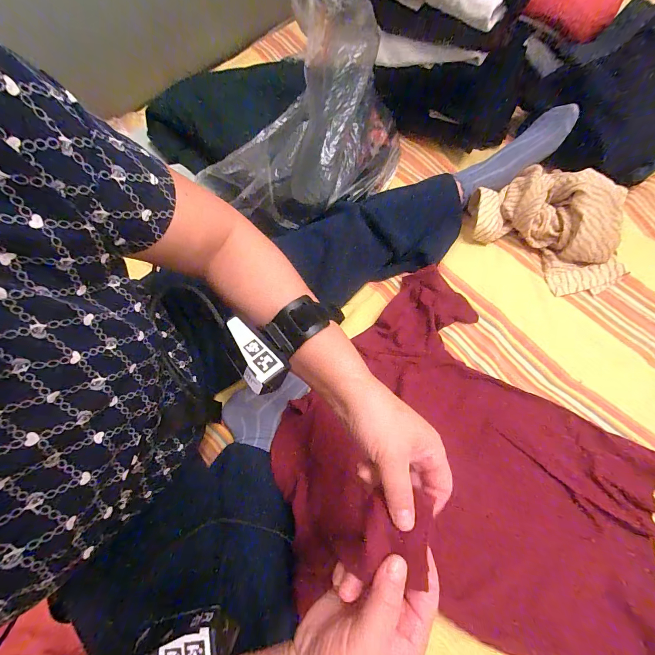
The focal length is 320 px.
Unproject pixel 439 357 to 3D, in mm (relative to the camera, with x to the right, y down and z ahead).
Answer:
(177, 48, 500)

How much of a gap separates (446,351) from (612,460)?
260mm

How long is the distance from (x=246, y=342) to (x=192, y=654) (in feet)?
0.69

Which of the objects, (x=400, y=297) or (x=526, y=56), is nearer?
(x=400, y=297)

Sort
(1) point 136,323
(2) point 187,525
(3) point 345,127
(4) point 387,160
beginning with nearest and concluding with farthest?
(1) point 136,323, (2) point 187,525, (3) point 345,127, (4) point 387,160

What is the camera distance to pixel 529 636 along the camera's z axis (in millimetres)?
367

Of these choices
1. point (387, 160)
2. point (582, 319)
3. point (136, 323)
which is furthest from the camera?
point (387, 160)

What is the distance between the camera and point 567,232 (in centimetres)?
53.0

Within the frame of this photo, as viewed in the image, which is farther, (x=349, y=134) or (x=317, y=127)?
(x=349, y=134)

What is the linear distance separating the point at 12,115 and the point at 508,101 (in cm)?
80.7

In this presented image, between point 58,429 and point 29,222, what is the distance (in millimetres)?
122

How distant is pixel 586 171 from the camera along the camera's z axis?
527 mm

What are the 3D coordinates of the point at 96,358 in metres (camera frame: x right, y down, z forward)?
(-0.156, 0.021, 0.215)

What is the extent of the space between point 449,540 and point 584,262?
500 mm

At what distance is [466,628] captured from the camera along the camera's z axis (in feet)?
1.19

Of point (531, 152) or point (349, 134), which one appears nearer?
point (349, 134)

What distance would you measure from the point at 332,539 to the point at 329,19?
66.1 centimetres

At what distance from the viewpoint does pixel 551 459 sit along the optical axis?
0.45 metres

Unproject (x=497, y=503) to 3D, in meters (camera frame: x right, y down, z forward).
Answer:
(0.229, 0.238, 0.428)

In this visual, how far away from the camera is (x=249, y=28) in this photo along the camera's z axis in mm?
644

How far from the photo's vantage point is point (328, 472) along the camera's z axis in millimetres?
450

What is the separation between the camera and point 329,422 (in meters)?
0.48

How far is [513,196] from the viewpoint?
0.57 meters
